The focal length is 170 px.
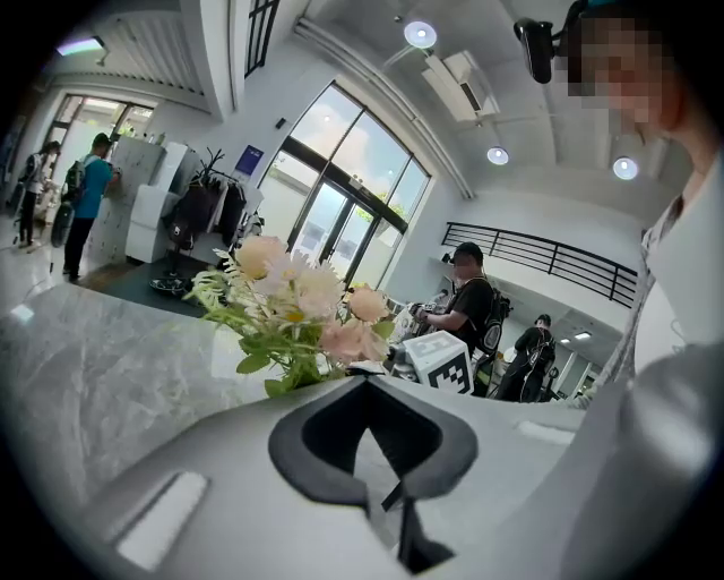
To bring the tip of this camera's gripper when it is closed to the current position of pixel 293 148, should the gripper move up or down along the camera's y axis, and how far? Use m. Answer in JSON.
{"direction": "up", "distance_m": 2.623}

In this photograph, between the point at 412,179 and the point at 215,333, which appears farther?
the point at 412,179

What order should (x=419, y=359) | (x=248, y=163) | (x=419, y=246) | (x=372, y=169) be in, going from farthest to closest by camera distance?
(x=419, y=246) → (x=372, y=169) → (x=248, y=163) → (x=419, y=359)

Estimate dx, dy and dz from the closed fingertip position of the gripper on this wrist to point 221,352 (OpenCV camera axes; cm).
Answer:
(-40.1, 11.8, 26.5)

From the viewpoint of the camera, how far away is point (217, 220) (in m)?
1.833

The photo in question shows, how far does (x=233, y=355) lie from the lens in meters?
0.397

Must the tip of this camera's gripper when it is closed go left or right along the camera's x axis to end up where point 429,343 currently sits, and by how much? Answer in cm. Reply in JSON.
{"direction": "right", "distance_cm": 7.4}

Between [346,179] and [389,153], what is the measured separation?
1371 millimetres

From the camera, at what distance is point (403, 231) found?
4269mm

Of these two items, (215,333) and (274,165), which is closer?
(215,333)

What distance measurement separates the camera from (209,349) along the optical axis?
1.177 ft

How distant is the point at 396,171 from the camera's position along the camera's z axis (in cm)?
361.5

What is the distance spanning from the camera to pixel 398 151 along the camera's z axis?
344.9cm

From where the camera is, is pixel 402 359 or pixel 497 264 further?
pixel 497 264

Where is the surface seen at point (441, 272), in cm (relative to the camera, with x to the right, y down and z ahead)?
(248.1, -58.0, 516.7)

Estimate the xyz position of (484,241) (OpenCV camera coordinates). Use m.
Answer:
(3.104, -1.255, 3.784)

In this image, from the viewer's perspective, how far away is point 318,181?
2909 millimetres

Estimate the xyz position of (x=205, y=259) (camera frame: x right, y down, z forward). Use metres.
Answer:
(-2.505, -0.484, 2.110)

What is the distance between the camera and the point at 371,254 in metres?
4.073

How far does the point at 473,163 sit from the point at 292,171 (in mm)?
5175

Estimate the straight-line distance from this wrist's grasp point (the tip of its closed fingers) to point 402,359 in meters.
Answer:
0.105

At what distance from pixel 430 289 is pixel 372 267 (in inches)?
84.29

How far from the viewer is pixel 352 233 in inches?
144.27

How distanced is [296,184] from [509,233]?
16.008 ft

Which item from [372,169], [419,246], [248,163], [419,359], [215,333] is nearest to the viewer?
[419,359]

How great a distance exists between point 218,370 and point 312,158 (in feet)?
11.914

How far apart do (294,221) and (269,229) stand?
1.603ft
